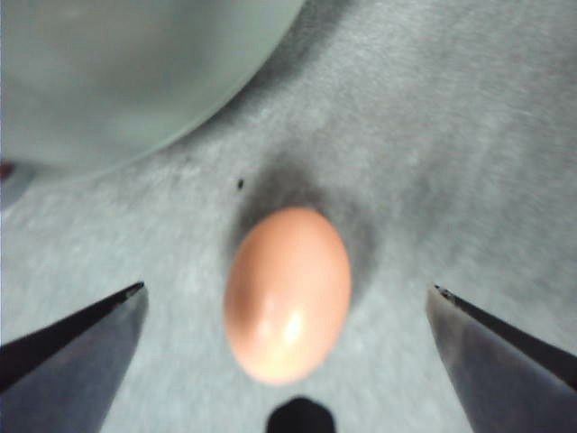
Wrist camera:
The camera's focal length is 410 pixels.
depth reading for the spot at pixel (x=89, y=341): 9.7 cm
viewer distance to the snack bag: Not in this picture
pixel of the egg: (x=286, y=294)
